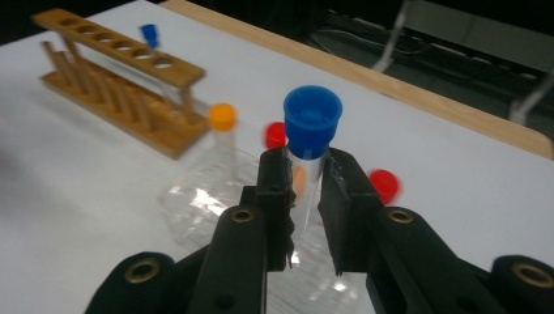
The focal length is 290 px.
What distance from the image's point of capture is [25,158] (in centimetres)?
31.0

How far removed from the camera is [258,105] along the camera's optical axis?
0.405 meters

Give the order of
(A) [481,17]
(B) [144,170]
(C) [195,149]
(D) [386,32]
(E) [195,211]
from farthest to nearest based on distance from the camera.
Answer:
1. (D) [386,32]
2. (A) [481,17]
3. (C) [195,149]
4. (B) [144,170]
5. (E) [195,211]

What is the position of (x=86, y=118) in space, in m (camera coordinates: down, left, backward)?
(-0.048, 0.241, -0.359)

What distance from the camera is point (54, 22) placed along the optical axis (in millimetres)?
341

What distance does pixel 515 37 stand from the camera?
133.5 centimetres

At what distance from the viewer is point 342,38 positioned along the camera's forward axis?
6.325ft

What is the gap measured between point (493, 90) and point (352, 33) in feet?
3.050

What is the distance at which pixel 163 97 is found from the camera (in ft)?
1.222

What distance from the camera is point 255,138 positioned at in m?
0.361

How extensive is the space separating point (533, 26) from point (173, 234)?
83.20 inches

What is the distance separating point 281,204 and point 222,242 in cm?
2.0

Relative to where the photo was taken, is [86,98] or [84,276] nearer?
[84,276]

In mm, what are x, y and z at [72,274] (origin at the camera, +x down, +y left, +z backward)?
(98, 171, -236)

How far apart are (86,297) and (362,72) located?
50.7cm

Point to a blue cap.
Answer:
[312,123]

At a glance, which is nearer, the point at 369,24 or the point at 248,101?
the point at 248,101

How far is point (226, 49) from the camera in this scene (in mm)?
501
